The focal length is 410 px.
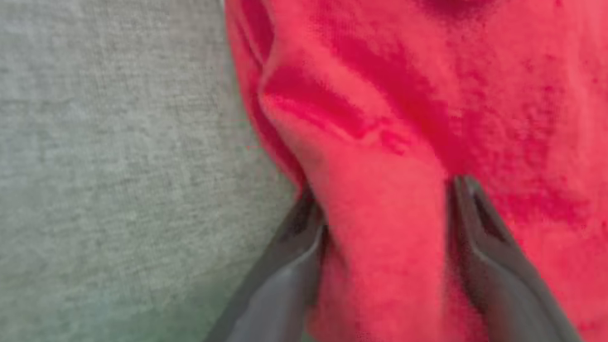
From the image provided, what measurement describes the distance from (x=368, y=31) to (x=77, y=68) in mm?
59

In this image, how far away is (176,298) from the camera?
0.292ft

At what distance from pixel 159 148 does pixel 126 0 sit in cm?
3.2

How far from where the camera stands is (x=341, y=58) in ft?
0.291

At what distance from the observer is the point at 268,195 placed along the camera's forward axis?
0.325ft

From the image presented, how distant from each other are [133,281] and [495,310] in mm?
70

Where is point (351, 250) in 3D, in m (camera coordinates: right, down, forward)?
(0.010, 0.016, 0.080)

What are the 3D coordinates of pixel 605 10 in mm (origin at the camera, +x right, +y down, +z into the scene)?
(85, -46, 99)

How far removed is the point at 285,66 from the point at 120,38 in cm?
3.4

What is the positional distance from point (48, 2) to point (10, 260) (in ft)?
0.160

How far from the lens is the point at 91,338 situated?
83 millimetres

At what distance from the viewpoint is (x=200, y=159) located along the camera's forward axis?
0.307 ft

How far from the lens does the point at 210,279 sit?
9.2 centimetres

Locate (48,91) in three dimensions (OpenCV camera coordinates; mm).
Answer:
(-47, -15, 84)

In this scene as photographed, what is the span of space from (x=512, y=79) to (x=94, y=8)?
95 millimetres

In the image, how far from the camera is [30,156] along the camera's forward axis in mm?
82

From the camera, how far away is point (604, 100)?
9.7cm

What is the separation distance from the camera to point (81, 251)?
0.274ft
